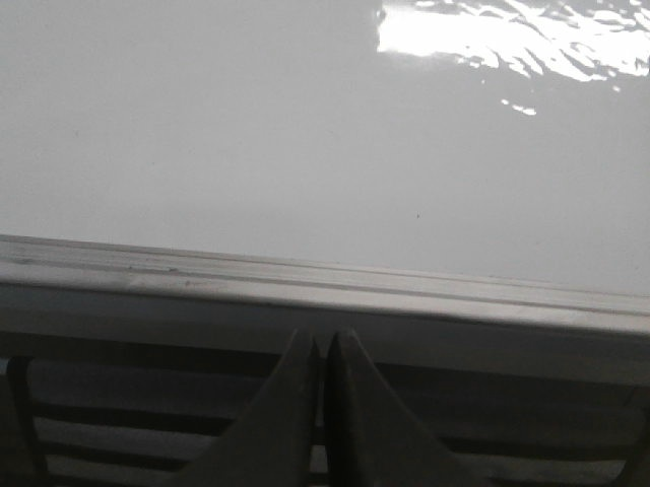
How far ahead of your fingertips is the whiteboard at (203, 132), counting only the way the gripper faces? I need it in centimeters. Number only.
11.9

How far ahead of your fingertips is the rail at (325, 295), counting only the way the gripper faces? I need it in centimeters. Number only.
7.4

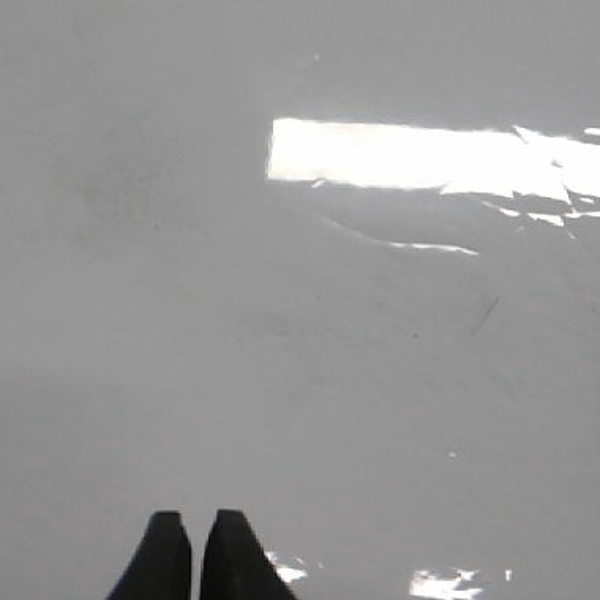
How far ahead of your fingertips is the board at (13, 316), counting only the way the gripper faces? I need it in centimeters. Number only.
14.2

